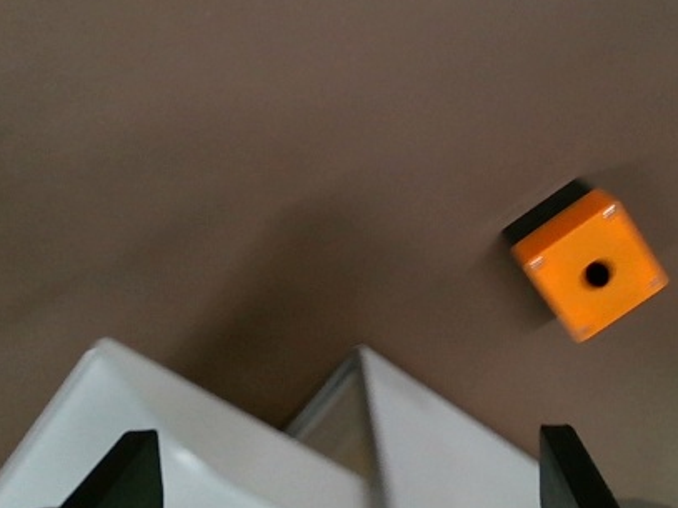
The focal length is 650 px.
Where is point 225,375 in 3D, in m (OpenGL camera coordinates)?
(-0.087, -0.094, -0.521)

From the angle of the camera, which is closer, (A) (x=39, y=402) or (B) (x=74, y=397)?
(B) (x=74, y=397)

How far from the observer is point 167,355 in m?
0.51

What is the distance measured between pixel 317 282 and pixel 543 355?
197mm

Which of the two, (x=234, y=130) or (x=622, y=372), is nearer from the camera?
(x=234, y=130)

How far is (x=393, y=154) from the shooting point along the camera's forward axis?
45.7 cm

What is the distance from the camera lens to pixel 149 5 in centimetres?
41.6

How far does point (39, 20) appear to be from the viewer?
0.42 metres

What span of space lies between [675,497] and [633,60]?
40.9 cm

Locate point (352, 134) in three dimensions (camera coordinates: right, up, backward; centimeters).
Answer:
(1.0, 8.5, -45.1)

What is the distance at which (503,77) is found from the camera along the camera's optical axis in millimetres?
437

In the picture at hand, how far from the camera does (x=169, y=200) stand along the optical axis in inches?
18.38

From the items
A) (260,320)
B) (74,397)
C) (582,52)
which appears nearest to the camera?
(74,397)

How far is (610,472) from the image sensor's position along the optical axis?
574 millimetres

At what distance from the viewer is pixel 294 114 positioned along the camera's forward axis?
17.52 inches

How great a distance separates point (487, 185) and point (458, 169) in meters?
0.03

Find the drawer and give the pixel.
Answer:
(190, 483)

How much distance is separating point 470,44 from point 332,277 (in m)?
0.20
